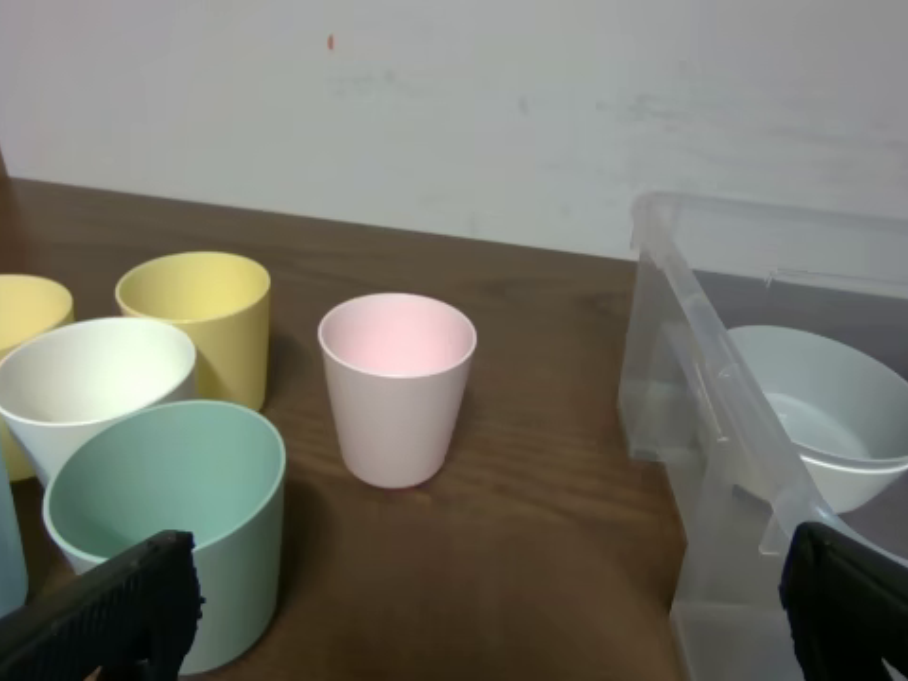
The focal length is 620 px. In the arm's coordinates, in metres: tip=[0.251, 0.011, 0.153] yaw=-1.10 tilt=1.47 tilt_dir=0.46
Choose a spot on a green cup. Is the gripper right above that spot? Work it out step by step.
Green cup: at (178, 470)
Going straight down, the gripper lands: below the image
Offset right in the image ≈ -0.111 m
Offset up in the image ≈ 0.124 m
Image right, in the arm's axes = (cos(yaw), sin(yaw)) = (cos(-1.10), sin(-1.10)) = (0.454, -0.891)
Image up, in the arm's axes = (-sin(yaw), cos(yaw)) = (0.891, 0.454)
Move = offset right × image right + offset up × image up = -0.111 × (0.454, -0.891) + 0.124 × (0.891, 0.454) = (0.060, 0.155) m
New position = tip + move = (0.251, 0.011) + (0.060, 0.155) = (0.311, 0.166) m
Distance to move = √(0.060² + 0.155²) = 0.166 m
Lined up (within 0.02 m)? 0.166 ≥ 0.02, so no
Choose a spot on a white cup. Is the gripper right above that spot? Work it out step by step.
White cup: at (99, 369)
Going straight down, the gripper lands: below the image
Offset right in the image ≈ -0.169 m
Offset up in the image ≈ 0.176 m
Image right, in the arm's axes = (cos(yaw), sin(yaw)) = (cos(-1.10), sin(-1.10)) = (0.454, -0.891)
Image up, in the arm's axes = (-sin(yaw), cos(yaw)) = (0.891, 0.454)
Move = offset right × image right + offset up × image up = -0.169 × (0.454, -0.891) + 0.176 × (0.891, 0.454) = (0.080, 0.230) m
New position = tip + move = (0.251, 0.011) + (0.080, 0.230) = (0.331, 0.241) m
Distance to move = √(0.080² + 0.230²) = 0.244 m
Lined up (within 0.02 m)? 0.244 ≥ 0.02, so no
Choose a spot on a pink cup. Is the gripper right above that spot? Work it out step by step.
Pink cup: at (396, 337)
Going straight down, the gripper lands: below the image
Offset right in the image ≈ -0.033 m
Offset up in the image ≈ 0.228 m
Image right, in the arm's axes = (cos(yaw), sin(yaw)) = (cos(-1.10), sin(-1.10)) = (0.454, -0.891)
Image up, in the arm's axes = (-sin(yaw), cos(yaw)) = (0.891, 0.454)
Move = offset right × image right + offset up × image up = -0.033 × (0.454, -0.891) + 0.228 × (0.891, 0.454) = (0.188, 0.133) m
New position = tip + move = (0.251, 0.011) + (0.188, 0.133) = (0.439, 0.144) m
Distance to move = √(0.188² + 0.133²) = 0.230 m
Lined up (within 0.02 m)? 0.230 ≥ 0.02, so no
